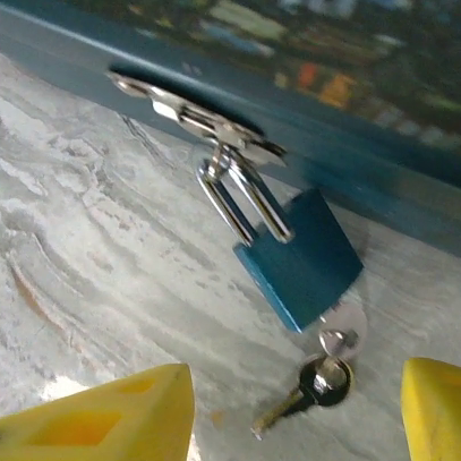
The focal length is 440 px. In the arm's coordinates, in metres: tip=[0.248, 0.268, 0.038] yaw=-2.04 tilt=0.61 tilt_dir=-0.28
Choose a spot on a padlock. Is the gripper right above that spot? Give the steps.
Padlock: at (297, 257)
Going straight down, the gripper lands at: (308, 364)
Error right in the picture: about 0.000 m
Error up in the picture: about 0.027 m
Picture right, in the arm's axes = (cos(yaw), sin(yaw)) = (cos(-2.04), sin(-2.04)) = (-0.452, -0.892)
Picture up, in the arm's axes = (-sin(yaw), cos(yaw)) = (0.892, -0.452)
Move = error right * picture right + error up * picture up = 0.000 * (-0.452, -0.892) + 0.027 * (0.892, -0.452) = (0.024, -0.012) m
Goal = tip + move = (0.248, 0.268) + (0.024, -0.012) = (0.272, 0.256) m
Distance to move = sqrt(0.024^2 + (-0.012)^2) = 0.027 m
Lined up (within 0.02 m)? 0.027 >= 0.02, so no
